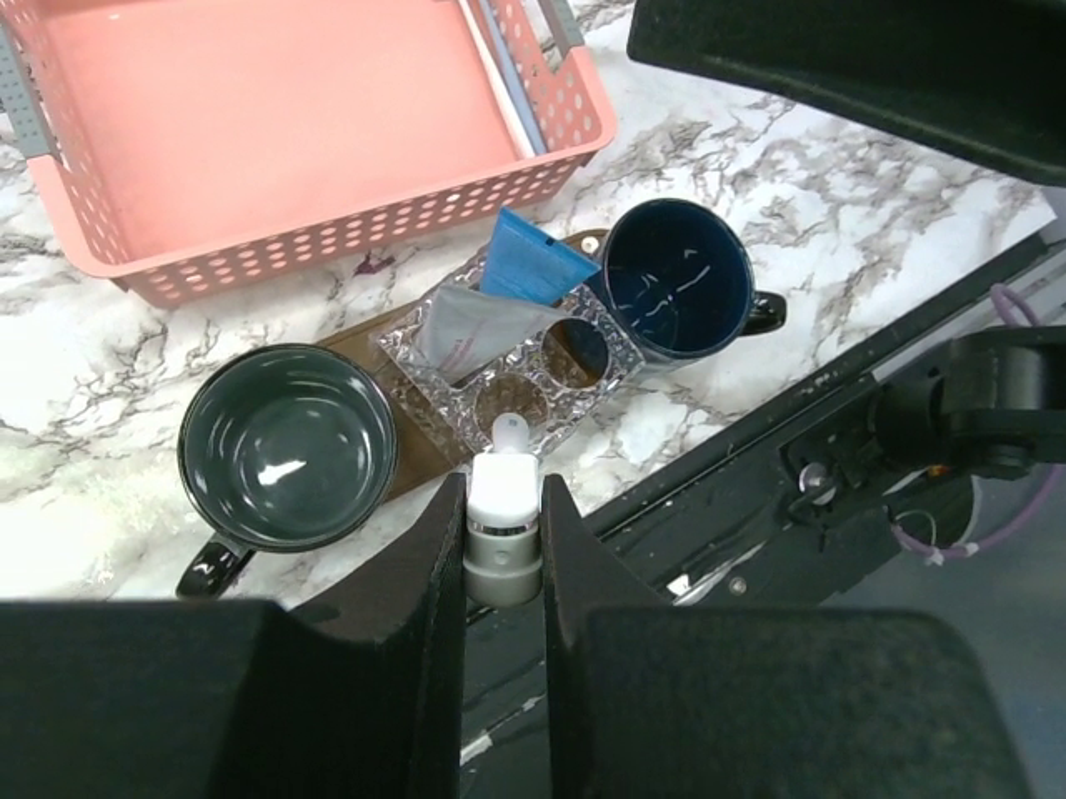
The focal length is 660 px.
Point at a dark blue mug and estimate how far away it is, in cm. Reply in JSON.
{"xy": [675, 282], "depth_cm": 41.2}
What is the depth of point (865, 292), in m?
0.524
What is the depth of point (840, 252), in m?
0.523
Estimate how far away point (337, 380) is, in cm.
31.8
